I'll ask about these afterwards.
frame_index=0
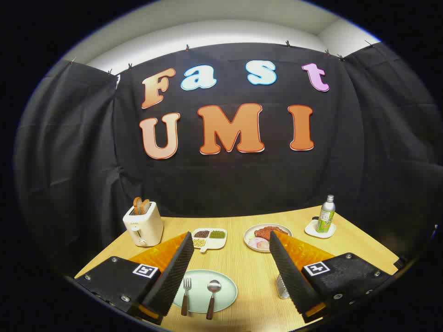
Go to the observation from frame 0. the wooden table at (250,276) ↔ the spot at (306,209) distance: 0.586 m.
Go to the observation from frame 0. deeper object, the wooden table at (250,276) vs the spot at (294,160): The spot at (294,160).
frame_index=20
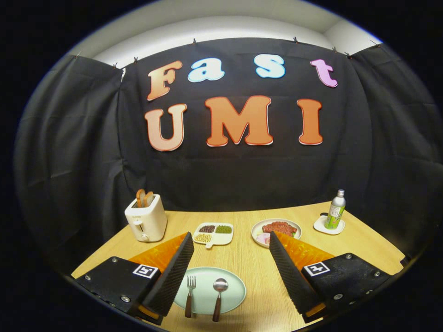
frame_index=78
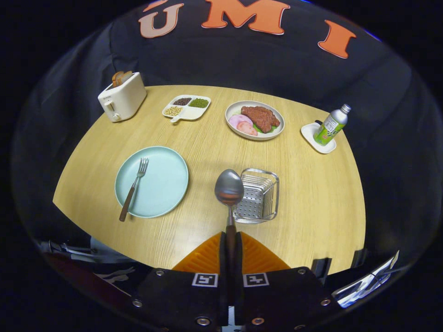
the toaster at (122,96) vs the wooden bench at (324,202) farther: The toaster.
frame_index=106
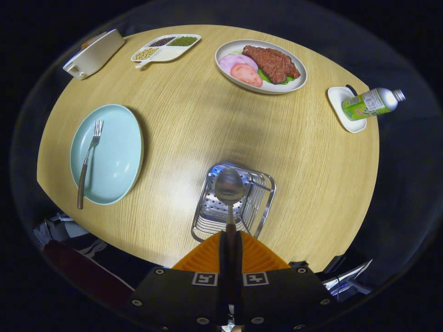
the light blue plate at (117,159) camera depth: 0.237 m.
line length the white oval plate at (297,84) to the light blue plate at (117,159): 0.399 m.
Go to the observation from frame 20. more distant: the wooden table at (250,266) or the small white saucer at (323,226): The small white saucer.
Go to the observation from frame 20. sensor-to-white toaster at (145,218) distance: 0.458 m.
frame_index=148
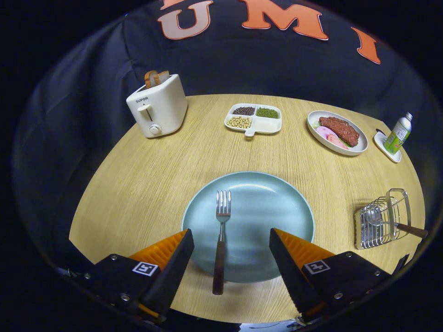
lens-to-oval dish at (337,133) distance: 0.322 m.
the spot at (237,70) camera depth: 0.529 m.
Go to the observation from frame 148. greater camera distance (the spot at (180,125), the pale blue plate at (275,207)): The spot at (180,125).
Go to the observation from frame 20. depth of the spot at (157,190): 0.902 m.
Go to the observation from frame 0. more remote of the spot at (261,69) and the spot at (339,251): The spot at (261,69).
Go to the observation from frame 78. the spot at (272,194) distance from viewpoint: 0.306 m.
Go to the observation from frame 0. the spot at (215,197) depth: 0.855 m.
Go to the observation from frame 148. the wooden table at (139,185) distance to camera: 0.303 m.
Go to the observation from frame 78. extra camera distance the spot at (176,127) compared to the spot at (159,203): 0.144 m.
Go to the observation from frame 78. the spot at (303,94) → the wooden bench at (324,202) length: 0.605 m.
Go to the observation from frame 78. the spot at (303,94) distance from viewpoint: 0.596 m.
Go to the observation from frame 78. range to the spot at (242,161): 0.400 m.
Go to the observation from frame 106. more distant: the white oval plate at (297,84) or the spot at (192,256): The white oval plate at (297,84).
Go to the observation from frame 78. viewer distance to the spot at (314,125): 0.488 m.
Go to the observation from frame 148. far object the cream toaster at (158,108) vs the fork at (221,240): The cream toaster.
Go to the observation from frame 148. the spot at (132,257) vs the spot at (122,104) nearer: The spot at (132,257).
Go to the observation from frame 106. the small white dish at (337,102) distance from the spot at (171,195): 0.446 m.
